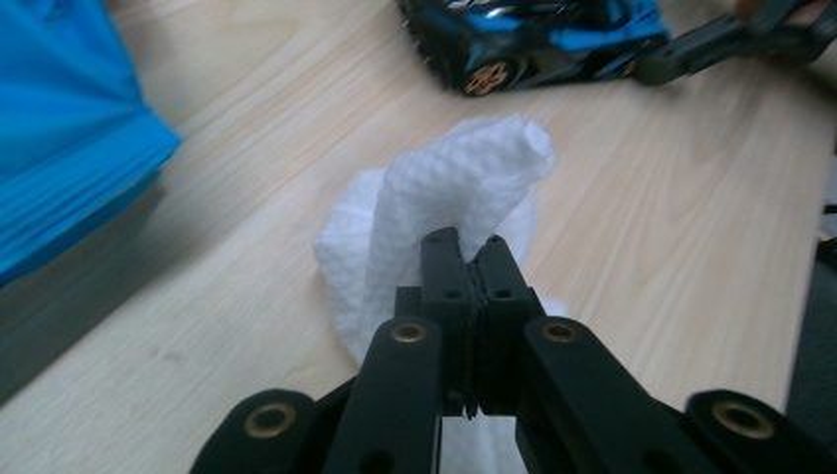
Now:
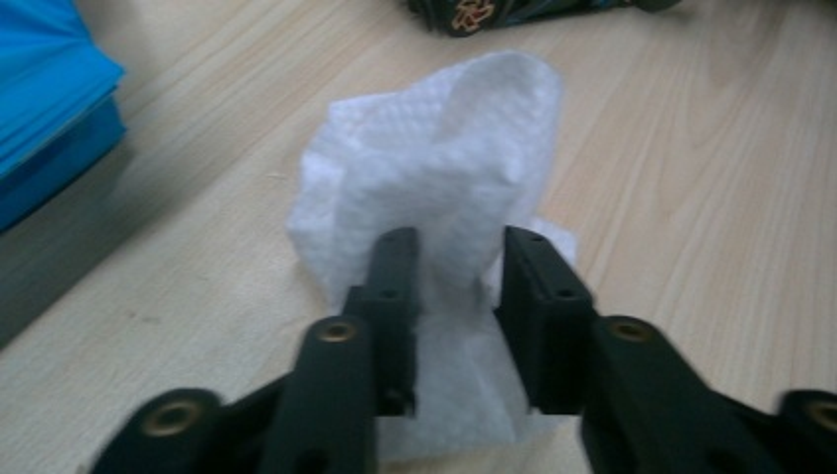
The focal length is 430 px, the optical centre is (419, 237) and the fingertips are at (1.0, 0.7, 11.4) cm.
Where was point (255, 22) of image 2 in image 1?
[285, 68]
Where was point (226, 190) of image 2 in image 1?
[250, 232]
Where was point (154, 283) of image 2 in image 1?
[179, 321]
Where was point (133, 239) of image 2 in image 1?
[159, 278]
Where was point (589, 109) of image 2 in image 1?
[582, 177]
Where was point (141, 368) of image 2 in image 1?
[160, 406]
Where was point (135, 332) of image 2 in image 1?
[157, 369]
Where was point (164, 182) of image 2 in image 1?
[193, 222]
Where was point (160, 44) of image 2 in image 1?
[194, 84]
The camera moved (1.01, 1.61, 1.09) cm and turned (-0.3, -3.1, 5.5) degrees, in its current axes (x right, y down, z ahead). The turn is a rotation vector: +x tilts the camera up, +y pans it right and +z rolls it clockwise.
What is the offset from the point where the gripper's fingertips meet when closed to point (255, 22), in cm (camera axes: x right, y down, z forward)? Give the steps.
Same point in image 1: (285, 68)
Lens distortion: small
With the camera's turn undone = (285, 68) rotated by (0.3, 3.1, -5.5) degrees = (295, 80)
Shift in y = 80 - 22 = 58 px
Pixels from centre = 80 - 237 = -157 px
Depth = (focal length * move down - pixels from centre * move ahead) / shift = (430 * 1.61 - (-157) * 1.09) / 58 = (692.3 - (-171.13)) / 58 = 863.43 / 58 = 14.9 cm
Right of the camera = (x - centre x) * depth / focal length = (255 - 419) * 14.9 / 430 = -5.7 cm
Down from the camera = (y - centre y) * depth / focal length = (22 - 237) * 14.9 / 430 = -7.5 cm
Offset = (right, down, depth) - fingertips = (-5.7, -7.5, 14.9) - (1.0, 0.7, 11.4) = (-6.7, -8.2, 3.5) cm
If I closed now, would that point be between the fingertips? no
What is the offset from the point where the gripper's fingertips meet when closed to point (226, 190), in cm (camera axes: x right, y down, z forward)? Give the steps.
Same point in image 1: (250, 232)
Lens distortion: small
With the camera's turn undone = (250, 232) rotated by (0.3, 3.1, -5.5) degrees = (276, 245)
Shift in y = 245 - 190 = 55 px
Pixels from centre = 245 - 237 = 8 px
Depth = (focal length * move down - pixels from centre * move ahead) / shift = (430 * 1.61 - 8 * 1.09) / 55 = (692.3 - 8.72) / 55 = 683.58 / 55 = 12.4 cm
Right of the camera = (x - centre x) * depth / focal length = (226 - 419) * 12.4 / 430 = -5.6 cm
Down from the camera = (y - centre y) * depth / focal length = (190 - 237) * 12.4 / 430 = -1.4 cm
Offset = (right, down, depth) - fingertips = (-5.6, -1.4, 12.4) - (1.0, 0.7, 11.4) = (-6.6, -2.1, 1.0) cm
If I closed now, would that point be between the fingertips? no
